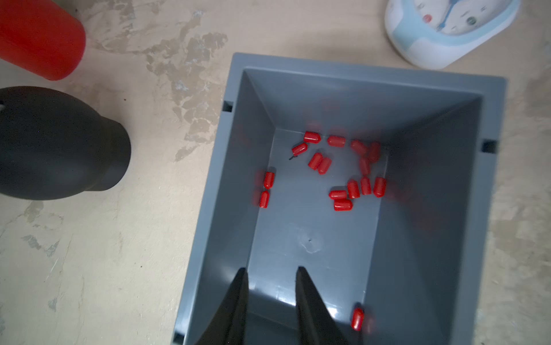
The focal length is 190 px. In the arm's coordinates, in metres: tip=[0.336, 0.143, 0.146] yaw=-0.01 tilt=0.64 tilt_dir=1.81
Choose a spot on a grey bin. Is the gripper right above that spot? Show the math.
Grey bin: at (393, 255)
Where the gripper would land: (294, 236)
Gap right in the image: about 0.087 m
Gap up in the image: about -0.004 m
Image right, in the arm's axes = (cos(yaw), sin(yaw)) = (cos(-0.01), sin(-0.01)) = (1.000, -0.010)
Image up, in the arm's axes = (-sin(yaw), cos(yaw)) = (0.010, 1.000)
Move = gap right * image right + gap up * image up = 0.087 * (1.000, -0.010) + (-0.004) * (0.010, 1.000) = (0.087, -0.005) m
Target = tip + move = (0.336, 0.143) + (0.087, -0.005) = (0.423, 0.138) m
Distance to move = sqrt(0.087^2 + (-0.005)^2) = 0.087 m
Lined up (within 0.02 m)? 0.087 >= 0.02, so no
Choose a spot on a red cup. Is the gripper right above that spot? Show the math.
Red cup: at (43, 37)
Where the gripper would land: (294, 236)
Gap right in the image: about -0.341 m
Gap up in the image: about 0.245 m
Image right, in the arm's axes = (cos(yaw), sin(yaw)) = (cos(-0.01), sin(-0.01)) = (1.000, -0.010)
Image up, in the arm's axes = (-sin(yaw), cos(yaw)) = (0.010, 1.000)
Move = gap right * image right + gap up * image up = -0.341 * (1.000, -0.010) + 0.245 * (0.010, 1.000) = (-0.339, 0.248) m
Target = tip + move = (0.336, 0.143) + (-0.339, 0.248) = (-0.003, 0.391) m
Distance to move = sqrt((-0.339)^2 + 0.248^2) = 0.420 m
Lined up (within 0.02 m)? 0.420 >= 0.02, so no
